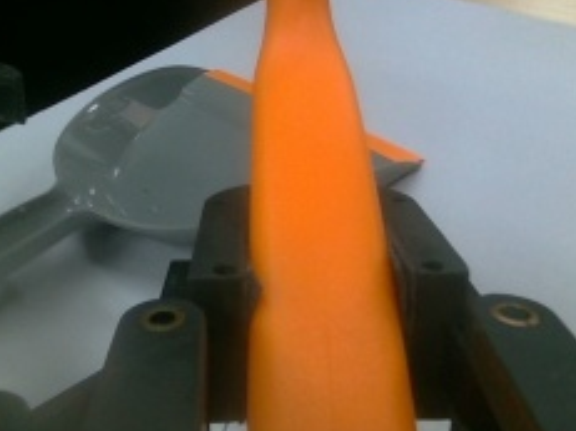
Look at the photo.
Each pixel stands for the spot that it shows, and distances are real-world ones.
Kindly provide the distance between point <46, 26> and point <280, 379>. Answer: About 78.0 centimeters.
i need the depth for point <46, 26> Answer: About 71.8 centimeters.
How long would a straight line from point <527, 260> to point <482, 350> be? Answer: About 17.9 centimeters.
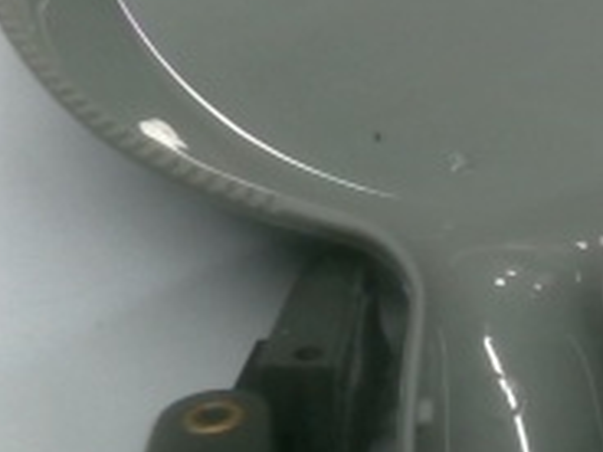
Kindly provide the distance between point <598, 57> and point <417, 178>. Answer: About 5.2 centimeters.
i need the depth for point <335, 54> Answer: About 14.2 centimeters.
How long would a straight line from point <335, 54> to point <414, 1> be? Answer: About 2.3 centimeters.
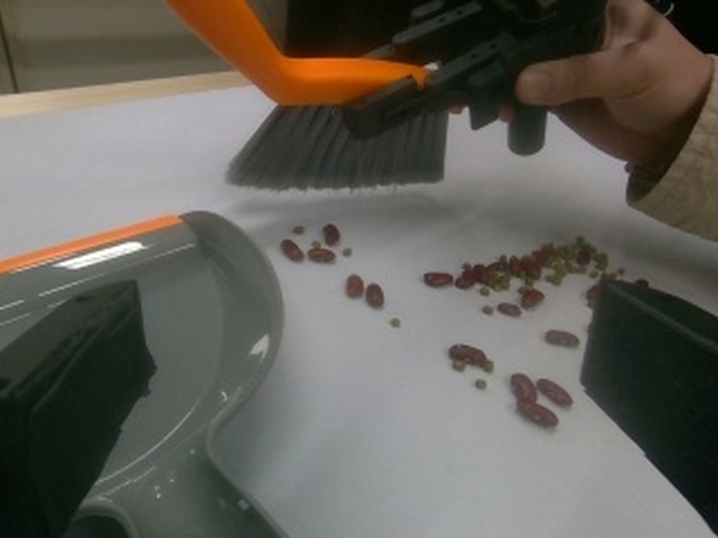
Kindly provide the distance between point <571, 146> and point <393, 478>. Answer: About 40.7 centimeters.
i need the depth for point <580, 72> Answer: About 24.1 centimeters.
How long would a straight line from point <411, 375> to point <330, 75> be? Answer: About 14.8 centimeters.
